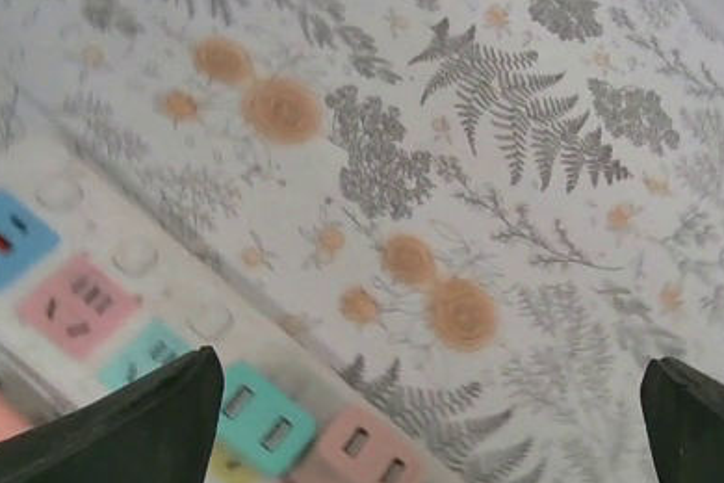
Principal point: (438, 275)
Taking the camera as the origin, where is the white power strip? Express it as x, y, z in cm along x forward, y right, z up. (31.0, -11.5, -1.3)
